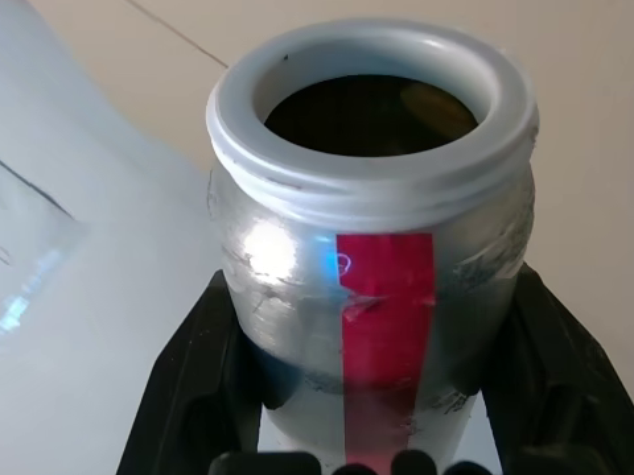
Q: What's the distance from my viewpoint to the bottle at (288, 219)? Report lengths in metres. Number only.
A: 0.069
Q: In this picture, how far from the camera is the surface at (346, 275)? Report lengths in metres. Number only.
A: 0.070
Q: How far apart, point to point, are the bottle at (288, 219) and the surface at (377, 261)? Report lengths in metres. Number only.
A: 0.013
